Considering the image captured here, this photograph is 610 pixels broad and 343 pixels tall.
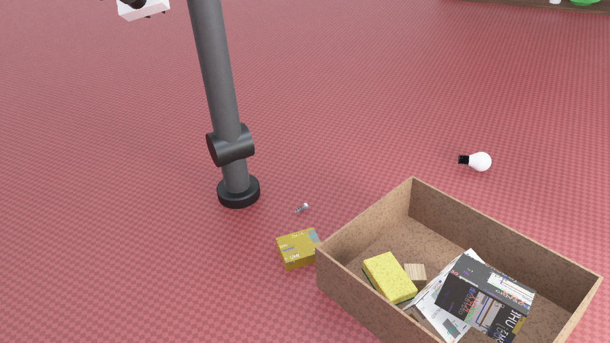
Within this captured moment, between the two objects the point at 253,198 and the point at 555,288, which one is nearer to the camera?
the point at 555,288

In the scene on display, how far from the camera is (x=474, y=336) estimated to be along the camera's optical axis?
2.733ft

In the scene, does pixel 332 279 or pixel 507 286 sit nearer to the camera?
pixel 507 286

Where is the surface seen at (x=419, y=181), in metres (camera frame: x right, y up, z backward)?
(0.250, -0.022, -1.003)

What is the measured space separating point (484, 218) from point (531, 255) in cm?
10.7

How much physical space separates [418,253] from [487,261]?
142 millimetres

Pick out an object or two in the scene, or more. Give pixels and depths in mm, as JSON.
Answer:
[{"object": "cube", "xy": [416, 275], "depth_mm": 898}, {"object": "sponge", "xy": [389, 278], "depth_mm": 841}, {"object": "box", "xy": [485, 299], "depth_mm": 707}, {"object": "bulb", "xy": [476, 160], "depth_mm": 1178}]

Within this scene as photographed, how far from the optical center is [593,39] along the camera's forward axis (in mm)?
1806

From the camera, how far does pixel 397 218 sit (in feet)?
3.459

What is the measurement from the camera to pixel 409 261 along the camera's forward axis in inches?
38.43

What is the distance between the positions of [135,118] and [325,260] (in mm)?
942

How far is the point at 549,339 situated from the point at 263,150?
0.837 metres

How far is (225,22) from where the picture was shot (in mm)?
2162

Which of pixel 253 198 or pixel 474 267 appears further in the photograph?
pixel 253 198

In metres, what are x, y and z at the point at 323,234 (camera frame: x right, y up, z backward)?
(0.043, -0.145, -1.055)

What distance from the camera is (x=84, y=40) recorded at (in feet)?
6.790

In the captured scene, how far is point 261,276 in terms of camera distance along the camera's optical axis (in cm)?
96.8

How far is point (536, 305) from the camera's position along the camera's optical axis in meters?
0.876
